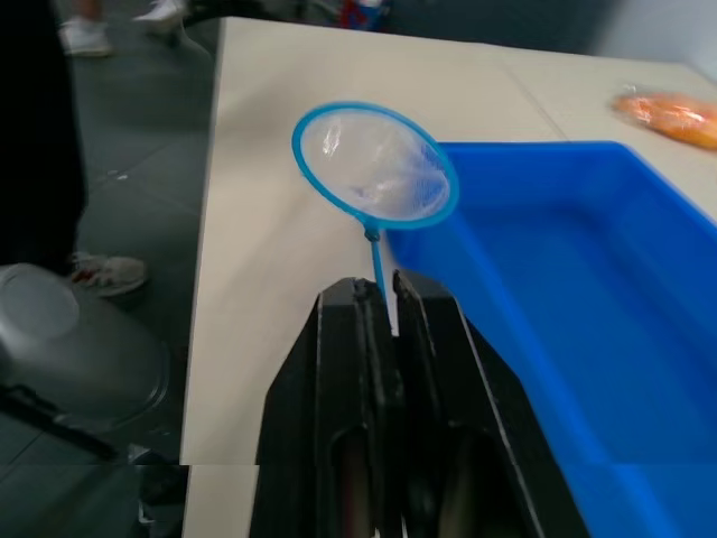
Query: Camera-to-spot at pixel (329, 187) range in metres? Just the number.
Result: 0.177
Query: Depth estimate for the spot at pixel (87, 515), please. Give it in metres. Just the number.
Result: 0.767
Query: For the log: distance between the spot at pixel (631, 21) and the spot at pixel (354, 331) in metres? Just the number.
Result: 1.000
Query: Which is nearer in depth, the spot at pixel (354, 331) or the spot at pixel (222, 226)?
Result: spot at pixel (354, 331)
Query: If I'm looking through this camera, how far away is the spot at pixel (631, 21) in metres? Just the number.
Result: 0.798
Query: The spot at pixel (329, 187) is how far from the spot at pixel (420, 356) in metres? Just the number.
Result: 0.123
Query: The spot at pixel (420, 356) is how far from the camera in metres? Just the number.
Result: 0.065
